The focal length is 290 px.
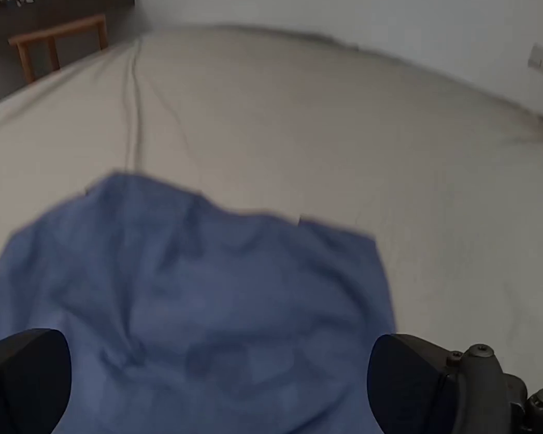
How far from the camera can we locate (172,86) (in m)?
0.61

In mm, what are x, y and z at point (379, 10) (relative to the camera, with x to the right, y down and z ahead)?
(475, -814, 959)

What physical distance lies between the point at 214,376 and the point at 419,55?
133.0 cm

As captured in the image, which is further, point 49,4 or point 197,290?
point 49,4

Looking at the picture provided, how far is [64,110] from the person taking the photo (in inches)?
19.46

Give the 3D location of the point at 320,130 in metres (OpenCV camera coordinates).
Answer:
(0.093, -0.156, 0.522)

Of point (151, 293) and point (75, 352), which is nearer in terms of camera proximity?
point (75, 352)

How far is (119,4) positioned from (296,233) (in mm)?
1481

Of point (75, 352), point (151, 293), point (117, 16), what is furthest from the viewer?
point (117, 16)

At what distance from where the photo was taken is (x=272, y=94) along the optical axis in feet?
2.01

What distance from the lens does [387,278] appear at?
311 mm

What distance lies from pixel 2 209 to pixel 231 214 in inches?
12.69

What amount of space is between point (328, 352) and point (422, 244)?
0.642ft

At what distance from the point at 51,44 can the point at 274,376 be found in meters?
1.55

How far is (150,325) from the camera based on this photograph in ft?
0.75

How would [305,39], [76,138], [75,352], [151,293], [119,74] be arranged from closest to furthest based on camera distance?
[75,352], [151,293], [76,138], [119,74], [305,39]

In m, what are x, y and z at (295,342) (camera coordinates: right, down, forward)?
(0.023, 0.110, 0.247)

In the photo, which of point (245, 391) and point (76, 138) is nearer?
point (245, 391)

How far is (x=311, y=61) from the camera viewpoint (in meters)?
0.84

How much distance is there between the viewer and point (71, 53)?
108.8cm

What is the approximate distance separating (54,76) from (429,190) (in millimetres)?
980

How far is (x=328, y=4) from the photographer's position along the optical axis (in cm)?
100.1

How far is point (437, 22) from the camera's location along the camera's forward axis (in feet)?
3.01
